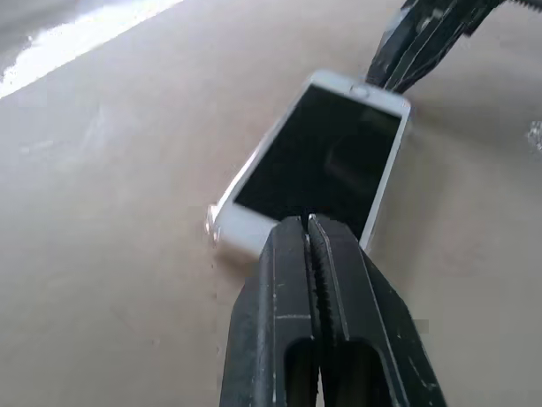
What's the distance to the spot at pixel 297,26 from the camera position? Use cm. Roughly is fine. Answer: 25 cm
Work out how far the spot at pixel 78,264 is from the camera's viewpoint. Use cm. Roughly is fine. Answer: 12 cm
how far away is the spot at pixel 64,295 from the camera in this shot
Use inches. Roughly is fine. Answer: 4 in
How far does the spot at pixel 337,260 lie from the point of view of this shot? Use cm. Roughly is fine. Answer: 7 cm
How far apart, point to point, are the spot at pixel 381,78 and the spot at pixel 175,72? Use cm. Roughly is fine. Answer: 12 cm
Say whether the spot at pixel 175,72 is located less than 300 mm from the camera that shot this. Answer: Yes
